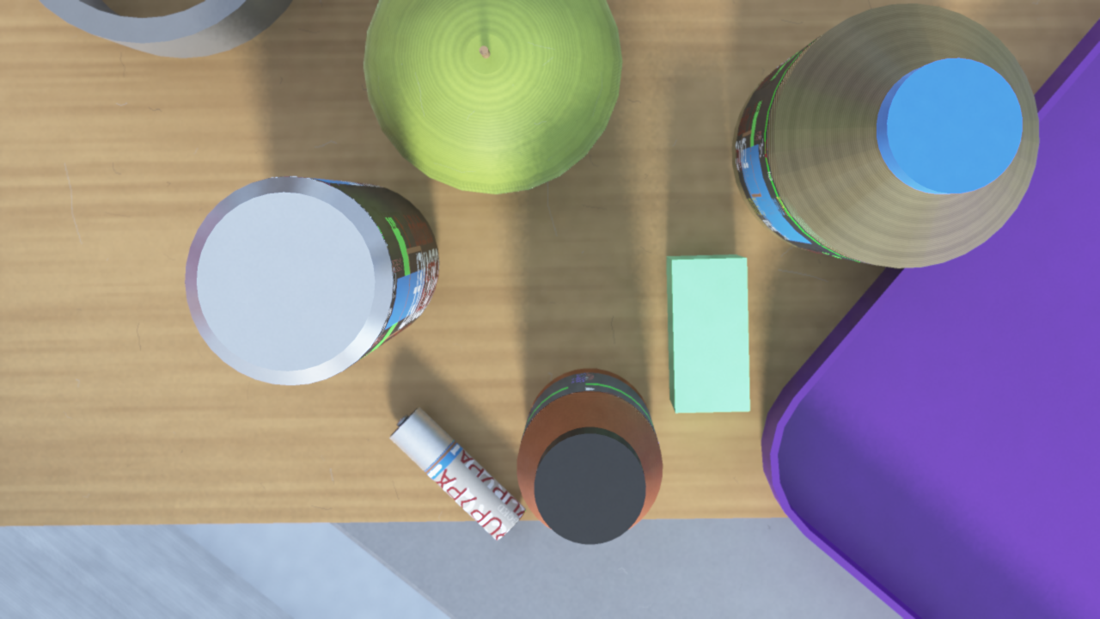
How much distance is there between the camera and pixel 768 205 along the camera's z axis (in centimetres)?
45.9

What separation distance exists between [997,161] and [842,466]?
196 millimetres

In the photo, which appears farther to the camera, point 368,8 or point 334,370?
point 368,8

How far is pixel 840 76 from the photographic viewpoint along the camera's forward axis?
1.270 feet

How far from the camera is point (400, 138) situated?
0.473 m

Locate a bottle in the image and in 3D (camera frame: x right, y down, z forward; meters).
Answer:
[589, 456], at (0.011, 0.039, 0.421)

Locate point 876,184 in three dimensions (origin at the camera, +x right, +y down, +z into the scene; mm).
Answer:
(78, -30, 378)

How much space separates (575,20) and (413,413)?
143 mm

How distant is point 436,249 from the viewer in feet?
1.695

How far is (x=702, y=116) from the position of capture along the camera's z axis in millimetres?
524

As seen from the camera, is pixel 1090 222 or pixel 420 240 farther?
pixel 1090 222

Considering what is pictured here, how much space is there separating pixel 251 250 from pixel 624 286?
16.6 centimetres

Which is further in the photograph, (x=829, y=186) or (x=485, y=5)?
(x=485, y=5)

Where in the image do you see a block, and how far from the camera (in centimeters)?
(708, 333), 49.3 centimeters

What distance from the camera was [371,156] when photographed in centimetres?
52.7

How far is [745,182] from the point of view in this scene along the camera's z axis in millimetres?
494

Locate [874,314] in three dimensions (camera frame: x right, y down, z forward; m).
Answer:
(0.103, 0.002, 0.499)

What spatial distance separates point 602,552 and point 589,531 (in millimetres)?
115

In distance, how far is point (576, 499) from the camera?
42.2 centimetres
